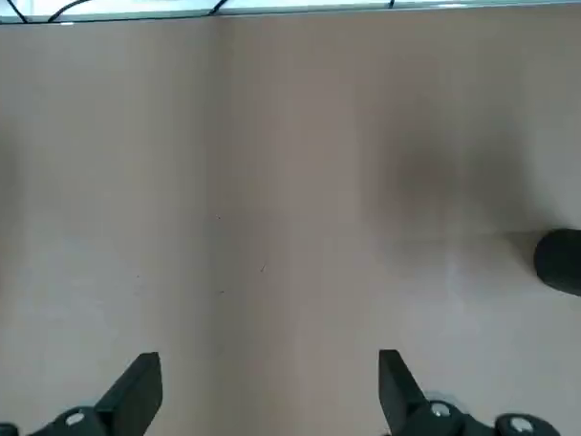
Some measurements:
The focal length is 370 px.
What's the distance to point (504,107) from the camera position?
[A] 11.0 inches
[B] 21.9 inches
[B] 21.9 inches

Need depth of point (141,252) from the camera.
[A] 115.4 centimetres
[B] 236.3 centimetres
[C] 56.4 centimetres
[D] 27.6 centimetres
[C] 56.4 centimetres

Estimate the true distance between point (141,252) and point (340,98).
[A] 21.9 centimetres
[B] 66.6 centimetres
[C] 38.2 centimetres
[C] 38.2 centimetres

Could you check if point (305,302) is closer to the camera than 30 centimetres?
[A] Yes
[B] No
[B] No

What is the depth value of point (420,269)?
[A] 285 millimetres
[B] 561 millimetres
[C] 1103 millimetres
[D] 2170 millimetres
[B] 561 millimetres

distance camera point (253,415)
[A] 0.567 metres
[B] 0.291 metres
[A] 0.567 metres

